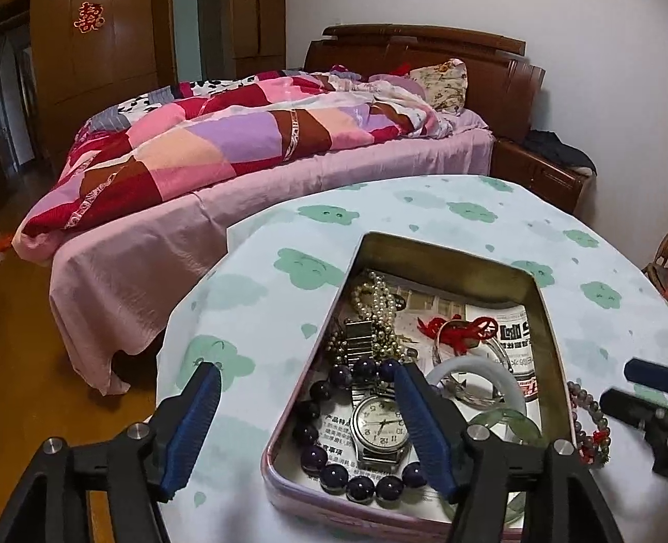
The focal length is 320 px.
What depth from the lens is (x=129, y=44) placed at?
187.3 centimetres

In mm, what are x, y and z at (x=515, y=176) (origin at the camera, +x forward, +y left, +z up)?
(1400, -942, 493)

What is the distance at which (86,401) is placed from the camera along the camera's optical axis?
703 millimetres

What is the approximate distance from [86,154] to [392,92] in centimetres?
134.2

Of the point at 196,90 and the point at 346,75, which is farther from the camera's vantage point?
the point at 346,75

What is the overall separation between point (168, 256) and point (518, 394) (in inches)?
28.67

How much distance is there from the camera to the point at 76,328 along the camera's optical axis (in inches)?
22.09

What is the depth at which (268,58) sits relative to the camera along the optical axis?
9.237ft

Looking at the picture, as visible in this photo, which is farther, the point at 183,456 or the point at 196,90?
the point at 196,90

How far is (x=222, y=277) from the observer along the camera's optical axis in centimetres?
25.3

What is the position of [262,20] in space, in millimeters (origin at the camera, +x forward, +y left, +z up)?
(2488, 670, 2635)

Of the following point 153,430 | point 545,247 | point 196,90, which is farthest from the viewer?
point 196,90

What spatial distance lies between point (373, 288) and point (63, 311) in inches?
27.77

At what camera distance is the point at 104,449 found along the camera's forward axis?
0.194 ft

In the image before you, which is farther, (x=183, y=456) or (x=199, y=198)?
(x=199, y=198)

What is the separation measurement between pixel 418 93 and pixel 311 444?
1.740 metres

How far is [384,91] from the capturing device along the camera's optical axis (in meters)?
1.338

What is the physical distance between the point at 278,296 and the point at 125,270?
576 millimetres

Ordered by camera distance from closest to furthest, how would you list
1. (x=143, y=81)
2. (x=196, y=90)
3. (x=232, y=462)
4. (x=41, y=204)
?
(x=232, y=462)
(x=41, y=204)
(x=196, y=90)
(x=143, y=81)

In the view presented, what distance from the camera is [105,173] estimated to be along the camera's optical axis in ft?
2.052

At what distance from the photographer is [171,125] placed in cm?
82.0

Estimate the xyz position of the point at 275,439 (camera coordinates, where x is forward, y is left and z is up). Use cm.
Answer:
(10.7, 2.1, -6.3)

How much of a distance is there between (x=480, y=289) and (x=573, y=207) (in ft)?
4.700
